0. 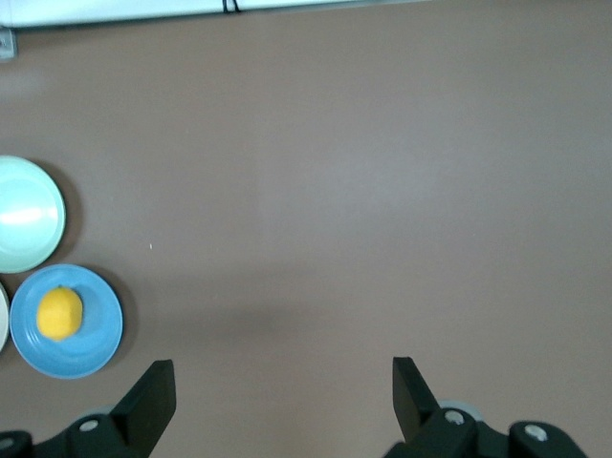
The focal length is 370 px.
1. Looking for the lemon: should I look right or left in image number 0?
left
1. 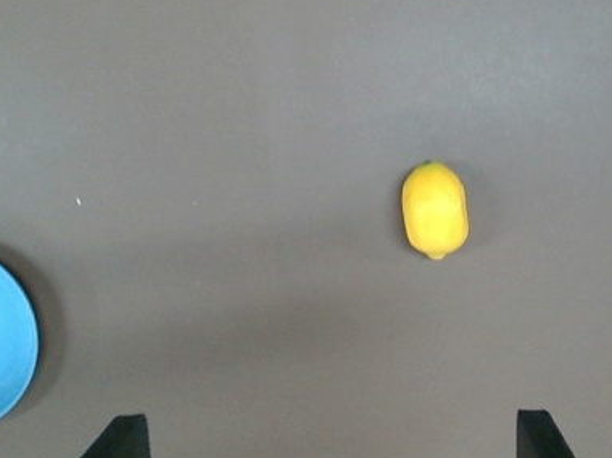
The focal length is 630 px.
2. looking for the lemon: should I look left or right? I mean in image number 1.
right
